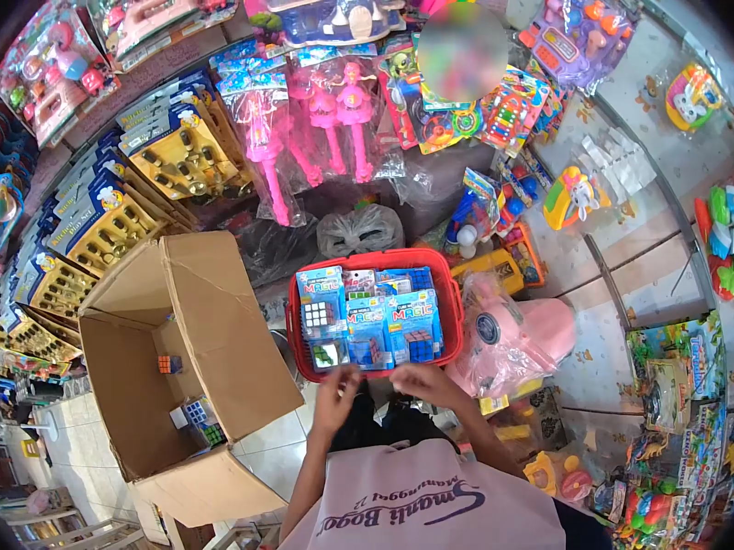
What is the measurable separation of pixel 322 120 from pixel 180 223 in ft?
1.851

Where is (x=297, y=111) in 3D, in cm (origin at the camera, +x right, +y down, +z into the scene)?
(-16.7, -39.6, 58.6)

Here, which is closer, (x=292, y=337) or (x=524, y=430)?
(x=292, y=337)

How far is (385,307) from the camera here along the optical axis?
0.624 m

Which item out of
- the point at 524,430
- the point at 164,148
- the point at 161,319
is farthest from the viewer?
the point at 524,430

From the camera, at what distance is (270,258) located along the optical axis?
105.8 centimetres

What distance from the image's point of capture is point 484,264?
3.584ft

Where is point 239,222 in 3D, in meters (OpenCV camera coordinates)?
(-0.524, -0.218, 1.063)

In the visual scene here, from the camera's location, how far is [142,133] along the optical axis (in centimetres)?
39.2

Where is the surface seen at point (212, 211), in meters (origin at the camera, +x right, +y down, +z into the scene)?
(-0.621, -0.261, 0.994)

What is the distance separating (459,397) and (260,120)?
0.631 m

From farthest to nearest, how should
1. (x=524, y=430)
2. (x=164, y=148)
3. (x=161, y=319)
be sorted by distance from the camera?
(x=524, y=430) → (x=161, y=319) → (x=164, y=148)

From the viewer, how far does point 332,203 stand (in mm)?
1408

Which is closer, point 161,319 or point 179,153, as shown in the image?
point 179,153

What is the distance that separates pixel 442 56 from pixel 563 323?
951 mm

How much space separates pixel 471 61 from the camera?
44.2cm

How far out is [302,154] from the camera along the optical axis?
2.280ft

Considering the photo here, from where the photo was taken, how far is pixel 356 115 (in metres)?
0.531

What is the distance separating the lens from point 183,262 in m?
0.481

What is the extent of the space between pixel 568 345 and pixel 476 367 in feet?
1.511

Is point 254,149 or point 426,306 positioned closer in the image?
point 254,149

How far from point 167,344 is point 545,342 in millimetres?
1274

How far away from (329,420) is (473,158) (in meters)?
0.959
